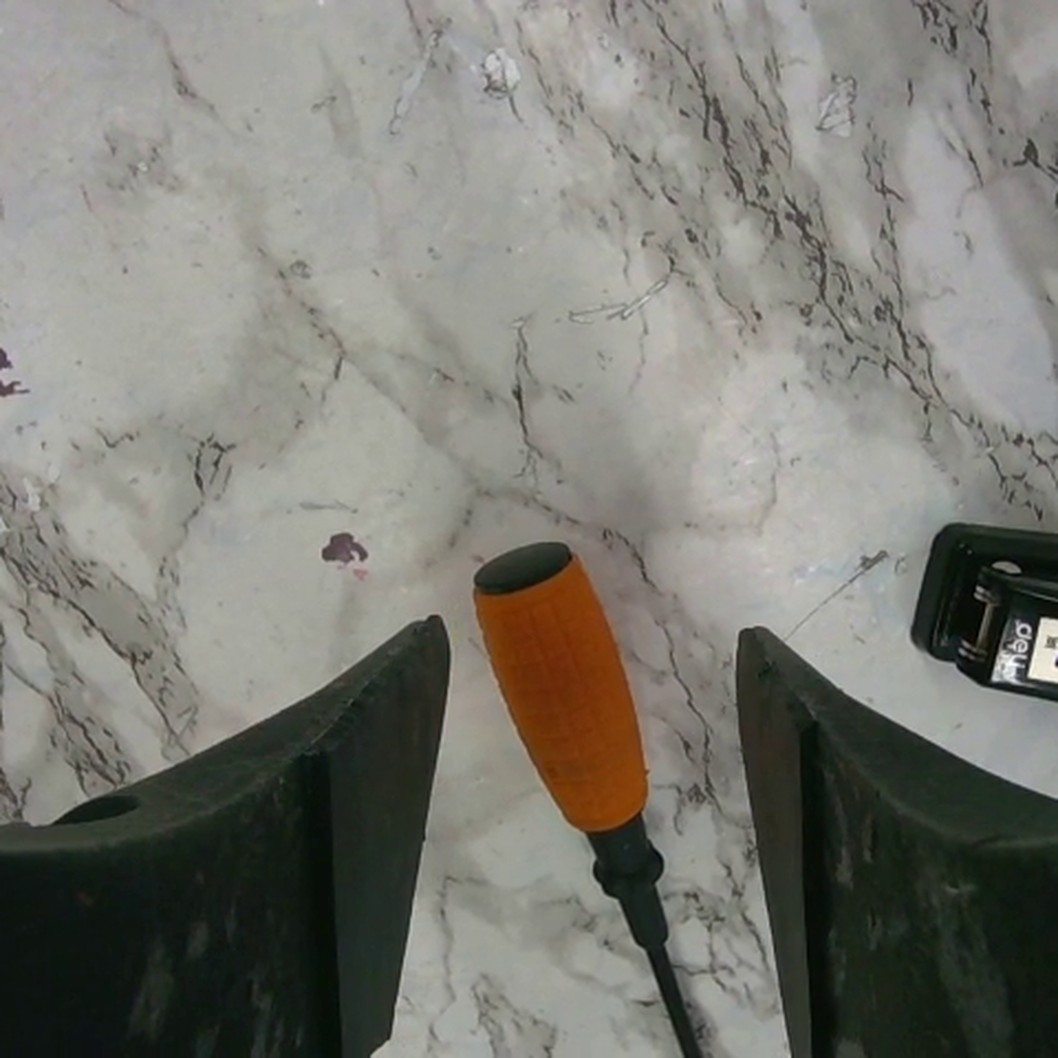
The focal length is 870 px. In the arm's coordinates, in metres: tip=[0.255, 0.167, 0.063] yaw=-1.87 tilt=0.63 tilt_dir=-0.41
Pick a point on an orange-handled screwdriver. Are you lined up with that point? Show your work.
Orange-handled screwdriver: at (554, 651)
Where the gripper would land if lowered straight down: (582, 602)
Offset right in the image ≈ -0.006 m
Offset up in the image ≈ -0.008 m
Image right, in the arm's axes = (cos(yaw), sin(yaw)) = (cos(-1.87), sin(-1.87)) = (-0.295, -0.956)
Image up, in the arm's axes = (-sin(yaw), cos(yaw)) = (0.956, -0.295)
Move = offset right × image right + offset up × image up = -0.006 × (-0.295, -0.956) + (-0.008) × (0.956, -0.295) = (-0.006, 0.008) m
New position = tip + move = (0.255, 0.167) + (-0.006, 0.008) = (0.249, 0.175) m
Length of the move = √((-0.006)² + 0.008²) = 0.010 m
Lined up (within 0.02 m)? 0.010 < 0.02, so yes
